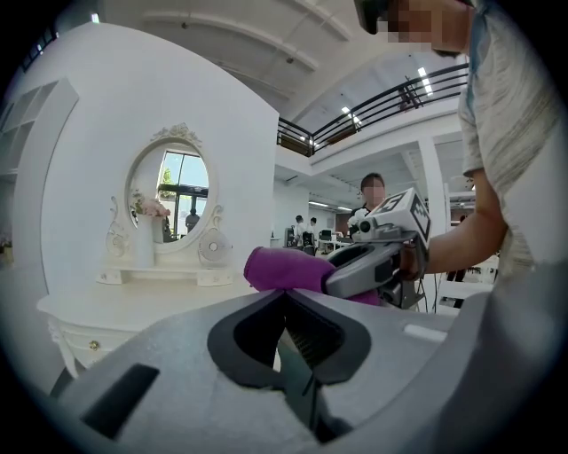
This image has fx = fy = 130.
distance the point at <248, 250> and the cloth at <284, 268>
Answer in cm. 75.2 cm
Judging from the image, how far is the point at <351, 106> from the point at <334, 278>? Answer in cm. 563.0 cm
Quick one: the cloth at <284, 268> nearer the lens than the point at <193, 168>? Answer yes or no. yes
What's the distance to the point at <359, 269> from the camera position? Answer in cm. 11.4 cm
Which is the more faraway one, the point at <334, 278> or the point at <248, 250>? the point at <248, 250>
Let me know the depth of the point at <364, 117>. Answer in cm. 212.5 cm
